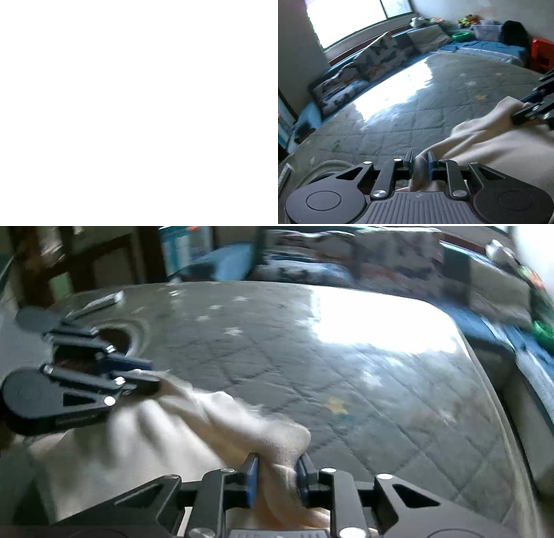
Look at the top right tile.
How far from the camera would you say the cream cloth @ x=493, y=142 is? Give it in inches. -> 5.7
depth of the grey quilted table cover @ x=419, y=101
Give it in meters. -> 0.294
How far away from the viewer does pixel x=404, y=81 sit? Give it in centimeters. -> 40.0
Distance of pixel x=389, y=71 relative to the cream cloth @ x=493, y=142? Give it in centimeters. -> 160.5
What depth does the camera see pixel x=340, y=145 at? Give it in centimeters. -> 26.3
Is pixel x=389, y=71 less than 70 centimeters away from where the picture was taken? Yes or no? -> no
